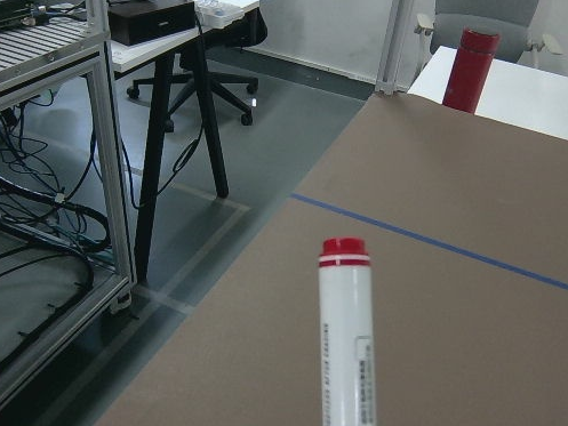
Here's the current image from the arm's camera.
Find the real distance, not the image one, between the spot at (295, 6) and the spot at (254, 32). Use m. Roughly is fine. Digits only. 0.5
Along the viewing direction, how far away is the spot at (393, 210), in m? Roughly is fine. Digits only. 0.7
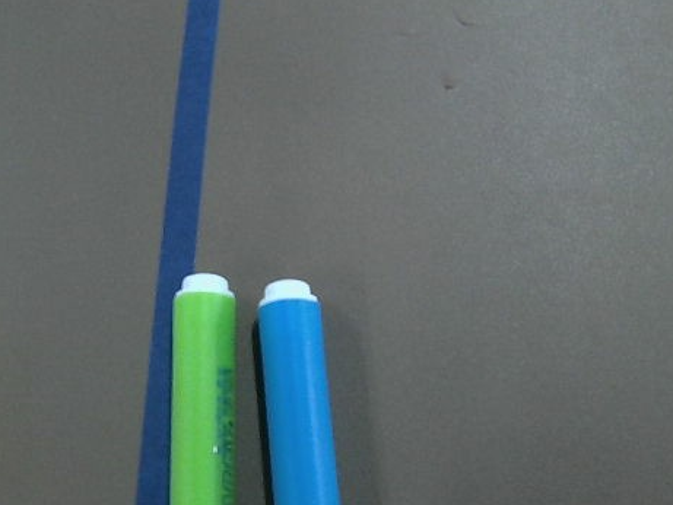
Find the real distance, not the image one, between the spot at (337, 469) and the spot at (587, 191). Use m. Roughly is fine. Digits only. 0.1
Along the viewing direction, how far away is the spot at (364, 86), in m? Roughly is fine. Digits only. 0.2
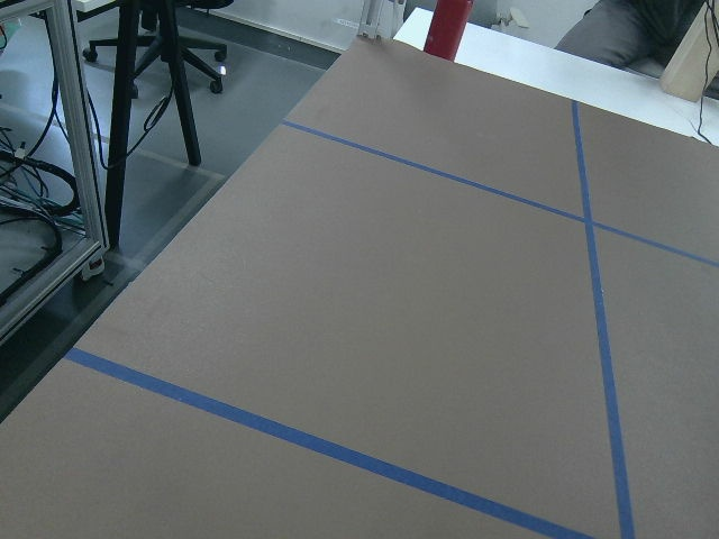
Find the real distance, not the image one, between the spot at (339, 308) and the spot at (120, 349). Use m. Roughly is fine. Digits only. 0.2
Along the viewing direction, how far away is the spot at (253, 92), in m? Roughly is fine. Digits only. 2.5
